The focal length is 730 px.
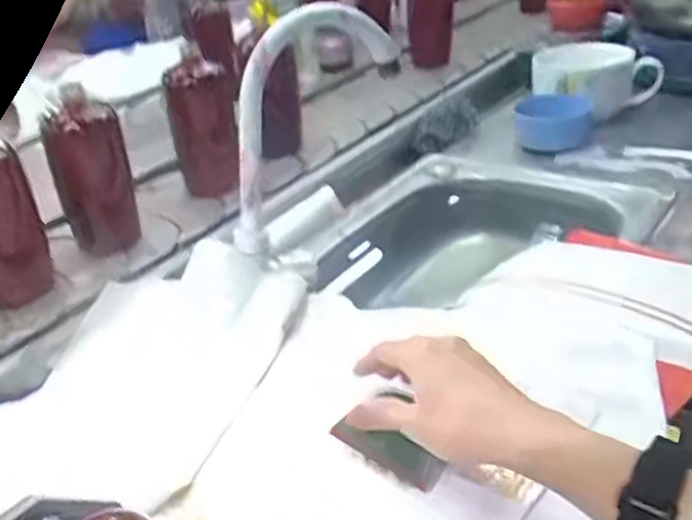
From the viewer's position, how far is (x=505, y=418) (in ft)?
1.417

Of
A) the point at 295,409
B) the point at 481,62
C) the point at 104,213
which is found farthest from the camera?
the point at 481,62

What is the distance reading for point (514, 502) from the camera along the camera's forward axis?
0.504 metres

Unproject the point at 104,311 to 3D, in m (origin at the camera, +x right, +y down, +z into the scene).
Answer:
(-0.236, 0.051, 0.718)

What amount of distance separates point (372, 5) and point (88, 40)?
2.282ft

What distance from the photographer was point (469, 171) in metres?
1.012

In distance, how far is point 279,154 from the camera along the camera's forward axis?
1.043 m

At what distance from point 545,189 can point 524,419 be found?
608 mm

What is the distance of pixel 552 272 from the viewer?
2.450ft

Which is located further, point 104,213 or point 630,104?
point 630,104

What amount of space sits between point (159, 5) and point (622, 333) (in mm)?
1300

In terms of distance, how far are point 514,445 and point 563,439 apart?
0.028 metres

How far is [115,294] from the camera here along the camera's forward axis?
72.3cm

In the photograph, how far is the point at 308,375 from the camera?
25.07 inches

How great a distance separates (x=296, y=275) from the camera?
72.7cm

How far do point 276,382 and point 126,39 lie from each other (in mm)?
1285

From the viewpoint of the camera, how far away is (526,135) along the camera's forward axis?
117.9cm

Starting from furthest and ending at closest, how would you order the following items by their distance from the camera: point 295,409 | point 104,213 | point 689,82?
point 689,82 → point 104,213 → point 295,409

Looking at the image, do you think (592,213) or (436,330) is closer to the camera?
(436,330)

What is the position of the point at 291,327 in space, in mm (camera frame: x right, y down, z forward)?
(-52, 64, 694)

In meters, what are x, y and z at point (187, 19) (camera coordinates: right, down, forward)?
(-0.272, -0.413, 1.262)

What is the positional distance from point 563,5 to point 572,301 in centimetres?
79.9

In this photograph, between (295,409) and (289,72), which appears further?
(289,72)
